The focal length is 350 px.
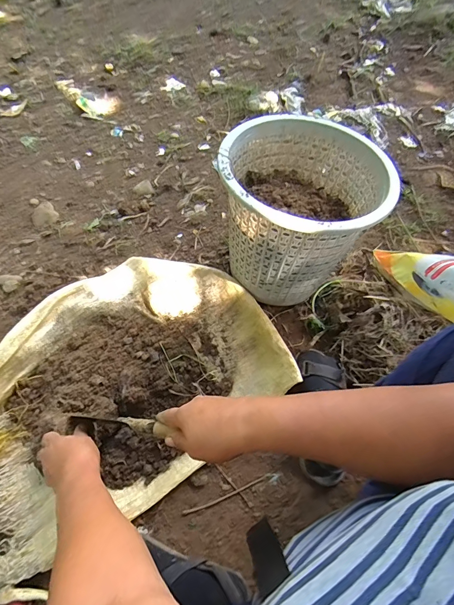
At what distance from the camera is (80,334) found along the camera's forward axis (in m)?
0.70

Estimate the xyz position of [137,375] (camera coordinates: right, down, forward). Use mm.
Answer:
(-153, 127, 607)

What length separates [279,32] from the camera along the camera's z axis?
5.040 feet

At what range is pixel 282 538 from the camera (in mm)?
579

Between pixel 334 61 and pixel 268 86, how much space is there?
33.0 cm

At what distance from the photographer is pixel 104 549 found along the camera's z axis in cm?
28.9

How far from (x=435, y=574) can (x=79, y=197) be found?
3.222 ft

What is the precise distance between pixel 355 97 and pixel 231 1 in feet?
2.93

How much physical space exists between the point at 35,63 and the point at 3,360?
4.098 ft

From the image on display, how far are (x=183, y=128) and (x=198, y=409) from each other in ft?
3.27

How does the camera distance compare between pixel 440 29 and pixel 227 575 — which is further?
pixel 440 29

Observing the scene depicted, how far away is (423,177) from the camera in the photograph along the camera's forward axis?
3.455 ft

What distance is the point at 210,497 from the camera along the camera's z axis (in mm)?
598

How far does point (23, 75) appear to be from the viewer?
1241mm

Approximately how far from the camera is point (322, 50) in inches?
57.32

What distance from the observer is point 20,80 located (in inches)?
47.75

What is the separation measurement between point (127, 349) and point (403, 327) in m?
0.53

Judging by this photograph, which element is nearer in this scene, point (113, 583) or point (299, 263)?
point (113, 583)

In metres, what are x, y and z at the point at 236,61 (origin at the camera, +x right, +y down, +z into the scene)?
(0.036, -0.952, 1.389)

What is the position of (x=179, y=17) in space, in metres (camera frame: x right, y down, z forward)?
(-0.208, -1.257, 1.552)

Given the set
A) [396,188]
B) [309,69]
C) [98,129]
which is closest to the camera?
[396,188]

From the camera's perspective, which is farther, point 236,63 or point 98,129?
point 236,63

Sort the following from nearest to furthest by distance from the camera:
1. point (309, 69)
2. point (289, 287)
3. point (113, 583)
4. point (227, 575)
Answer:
point (113, 583), point (227, 575), point (289, 287), point (309, 69)
